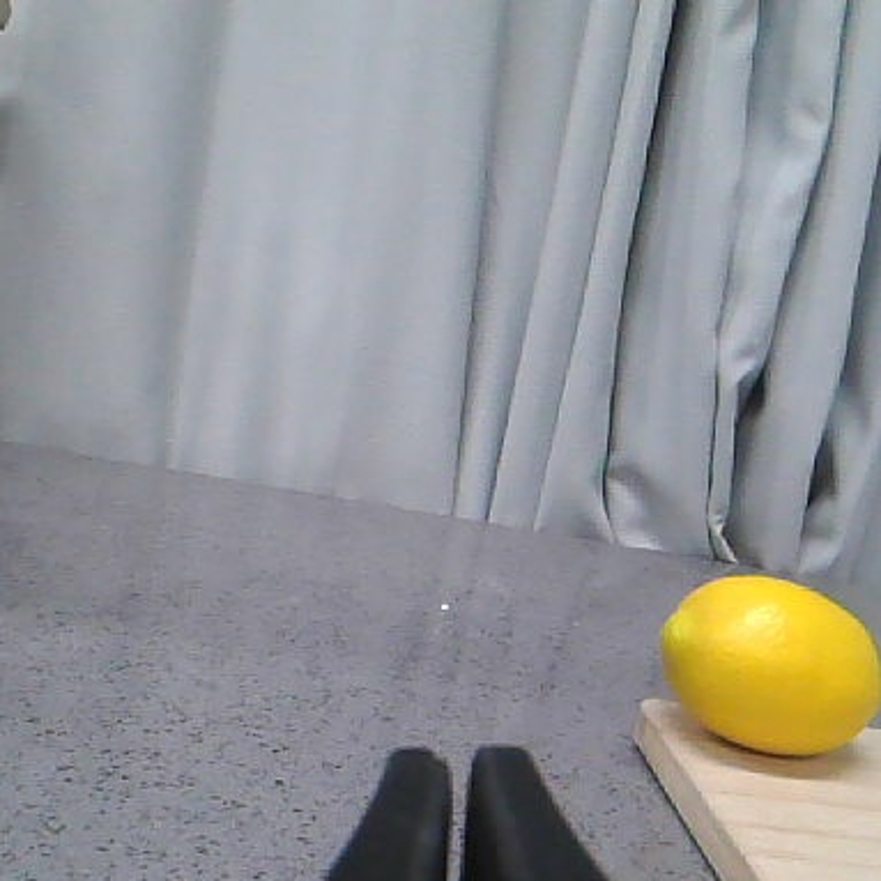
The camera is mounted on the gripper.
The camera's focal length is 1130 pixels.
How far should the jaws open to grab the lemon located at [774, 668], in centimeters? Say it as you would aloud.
eight centimetres
